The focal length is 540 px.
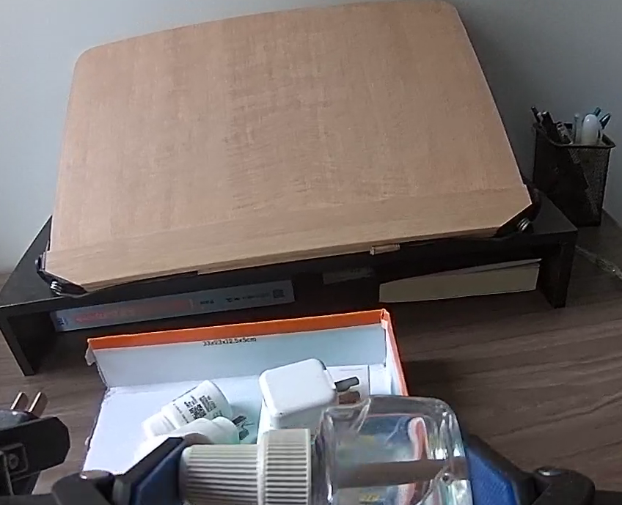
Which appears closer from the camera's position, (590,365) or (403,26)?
(590,365)

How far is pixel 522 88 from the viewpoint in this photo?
0.56 metres

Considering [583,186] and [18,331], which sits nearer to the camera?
[18,331]

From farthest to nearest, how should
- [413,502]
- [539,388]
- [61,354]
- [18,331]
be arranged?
[61,354]
[18,331]
[539,388]
[413,502]

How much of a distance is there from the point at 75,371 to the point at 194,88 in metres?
0.27

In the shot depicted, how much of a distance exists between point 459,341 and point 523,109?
0.30 m

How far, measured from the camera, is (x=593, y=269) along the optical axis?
47.8 centimetres

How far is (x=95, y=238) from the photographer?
41.2 cm

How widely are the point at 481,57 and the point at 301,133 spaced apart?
0.24 meters

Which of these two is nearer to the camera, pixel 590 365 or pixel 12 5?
pixel 590 365

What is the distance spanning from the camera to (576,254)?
0.50 meters

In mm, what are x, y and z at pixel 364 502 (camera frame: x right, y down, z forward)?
(11, 53, 108)

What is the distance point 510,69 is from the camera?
54.8cm

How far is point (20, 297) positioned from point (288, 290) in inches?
9.09

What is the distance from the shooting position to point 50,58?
50.8 centimetres

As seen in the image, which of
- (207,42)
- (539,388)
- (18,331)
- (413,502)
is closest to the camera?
(413,502)

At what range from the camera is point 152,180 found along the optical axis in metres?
0.43

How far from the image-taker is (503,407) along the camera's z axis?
0.35 meters

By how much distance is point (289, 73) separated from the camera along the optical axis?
47.0cm

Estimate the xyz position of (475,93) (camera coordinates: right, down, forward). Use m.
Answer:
(0.143, -0.142, 0.454)

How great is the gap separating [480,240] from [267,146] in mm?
182

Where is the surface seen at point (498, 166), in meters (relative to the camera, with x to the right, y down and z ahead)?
(0.150, -0.071, 0.421)

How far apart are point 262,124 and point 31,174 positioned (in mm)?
303
